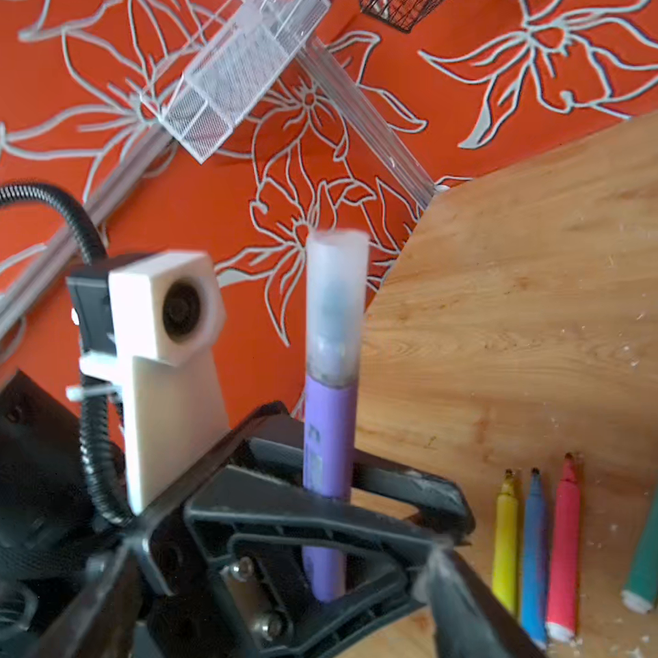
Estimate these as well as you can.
Taking the yellow pen located at x=507, y=503 as reference, does the purple pen located at x=334, y=249 lie to the right or left of it in the picture?
1: right 2: left
2: left

Given that the teal-green pen located at x=639, y=591 won't move, must the yellow pen located at x=507, y=503 go left or right to reach it?
1: left 2: right
2: right

From the purple pen located at x=334, y=249, which vertical direction in the image leads to the yellow pen located at x=507, y=503? Select up or down.
1: down 2: up
1: down

Compared with the purple pen located at x=334, y=249, is the yellow pen located at x=507, y=503 farther from the camera or closer to it?
1: farther 2: closer
1: farther

quick one: in the image, would the purple pen located at x=334, y=249 go down or up to get to the teal-green pen located at x=639, y=591?
1: down 2: up
1: down

Compared with the teal-green pen located at x=639, y=591, is the purple pen located at x=334, y=249 closer to the camera or farther from it?
1: closer 2: farther
1: closer

